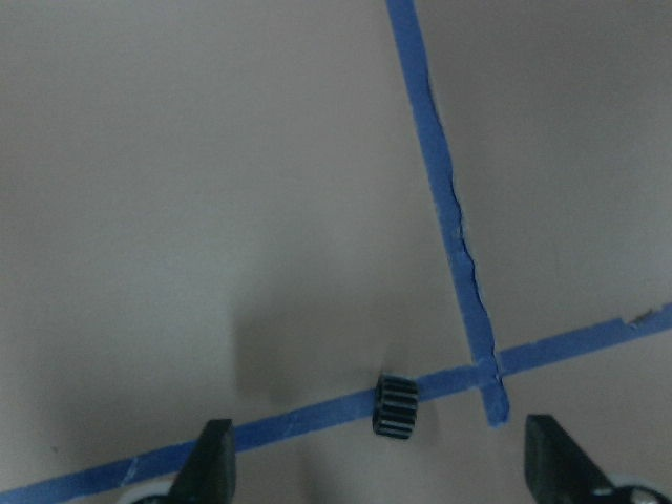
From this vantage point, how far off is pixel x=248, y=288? Approximately 18.0cm.
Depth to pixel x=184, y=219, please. Approximately 17.8cm.
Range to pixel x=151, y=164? Approximately 17.6cm.
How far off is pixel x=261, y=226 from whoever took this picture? Approximately 17.9cm.
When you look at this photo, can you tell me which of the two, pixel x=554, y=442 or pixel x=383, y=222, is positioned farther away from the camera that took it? Pixel x=383, y=222.
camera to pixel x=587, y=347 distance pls Approximately 18.6cm.
